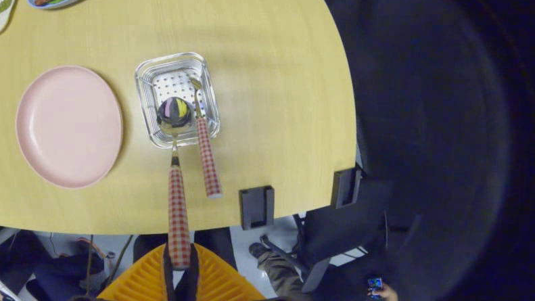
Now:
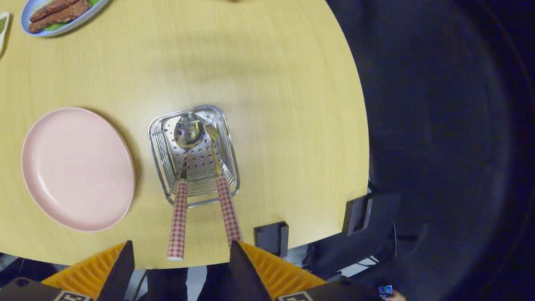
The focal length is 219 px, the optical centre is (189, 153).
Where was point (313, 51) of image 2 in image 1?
[299, 25]
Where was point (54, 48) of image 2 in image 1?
[56, 18]
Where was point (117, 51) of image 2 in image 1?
[115, 19]
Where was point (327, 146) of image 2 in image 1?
[312, 112]
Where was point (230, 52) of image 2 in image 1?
[219, 22]
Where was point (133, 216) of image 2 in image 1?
[119, 172]
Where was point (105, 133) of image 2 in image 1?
[98, 87]
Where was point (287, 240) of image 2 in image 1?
[273, 206]
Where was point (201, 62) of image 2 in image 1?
[192, 29]
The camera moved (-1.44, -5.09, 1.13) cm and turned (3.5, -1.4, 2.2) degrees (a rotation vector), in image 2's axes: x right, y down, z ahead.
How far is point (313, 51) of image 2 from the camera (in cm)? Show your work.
Match in image 1: (299, 25)
Lens distortion: too large to triangulate
Depth by eye ~ 26.5 cm
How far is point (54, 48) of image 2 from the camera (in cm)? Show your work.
Match in image 1: (56, 18)
Lens distortion: too large to triangulate
Depth by eye ~ 27.3 cm
